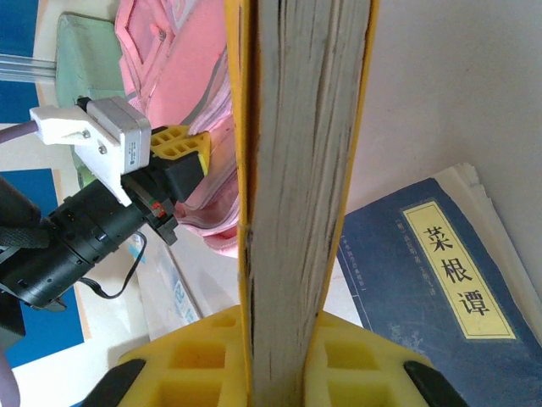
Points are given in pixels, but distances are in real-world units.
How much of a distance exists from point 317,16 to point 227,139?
0.886ft

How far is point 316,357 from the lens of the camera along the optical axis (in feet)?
0.215

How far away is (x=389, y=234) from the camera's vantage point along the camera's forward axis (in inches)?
9.53

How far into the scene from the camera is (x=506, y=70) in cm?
18.8

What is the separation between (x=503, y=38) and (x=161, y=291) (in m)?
0.671

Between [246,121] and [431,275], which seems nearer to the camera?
[246,121]

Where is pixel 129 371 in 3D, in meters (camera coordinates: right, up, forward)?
(-0.025, -0.030, 0.060)

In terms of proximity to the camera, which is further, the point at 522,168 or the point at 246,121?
the point at 522,168

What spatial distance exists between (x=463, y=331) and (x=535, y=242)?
0.071m

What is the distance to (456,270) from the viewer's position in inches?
8.10

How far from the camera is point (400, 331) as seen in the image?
25.5 centimetres

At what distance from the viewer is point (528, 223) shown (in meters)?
0.190

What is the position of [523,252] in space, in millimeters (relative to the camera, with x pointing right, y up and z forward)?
(150, -29, 194)

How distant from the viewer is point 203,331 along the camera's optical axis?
75 mm

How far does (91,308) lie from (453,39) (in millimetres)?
859

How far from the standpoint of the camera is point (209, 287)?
1.675 feet

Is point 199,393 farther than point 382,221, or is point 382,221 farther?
point 382,221

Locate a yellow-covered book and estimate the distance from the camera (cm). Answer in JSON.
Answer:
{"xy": [305, 127], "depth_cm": 5.0}
